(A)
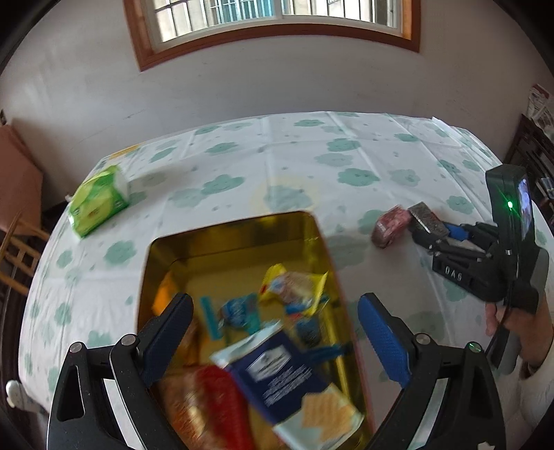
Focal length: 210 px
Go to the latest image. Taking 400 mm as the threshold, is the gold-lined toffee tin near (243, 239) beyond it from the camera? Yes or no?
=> No
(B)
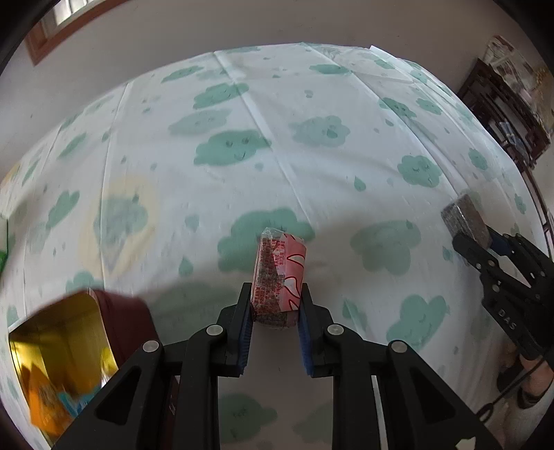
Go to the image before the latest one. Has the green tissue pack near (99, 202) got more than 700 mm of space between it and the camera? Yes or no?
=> No
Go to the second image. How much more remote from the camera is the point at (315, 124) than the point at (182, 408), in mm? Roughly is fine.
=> 154 mm
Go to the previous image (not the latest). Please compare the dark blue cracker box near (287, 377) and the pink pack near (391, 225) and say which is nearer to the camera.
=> The dark blue cracker box
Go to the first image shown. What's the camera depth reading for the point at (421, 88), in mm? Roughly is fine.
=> 831 mm
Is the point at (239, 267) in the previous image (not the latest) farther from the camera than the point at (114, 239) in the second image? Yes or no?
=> Yes
